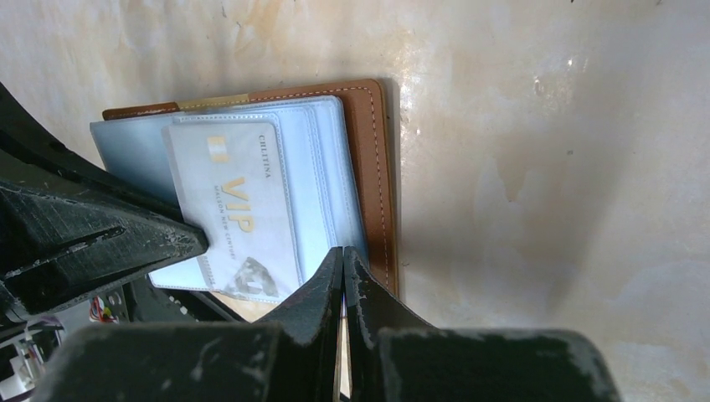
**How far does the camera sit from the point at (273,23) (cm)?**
14.9 centimeters

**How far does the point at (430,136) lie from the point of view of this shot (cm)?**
12.0 centimeters

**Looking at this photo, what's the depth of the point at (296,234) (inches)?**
6.1 inches

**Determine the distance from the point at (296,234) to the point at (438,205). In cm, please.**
6.3 centimeters

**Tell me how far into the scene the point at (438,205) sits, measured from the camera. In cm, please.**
12.6 centimeters

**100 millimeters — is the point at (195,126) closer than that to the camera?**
no

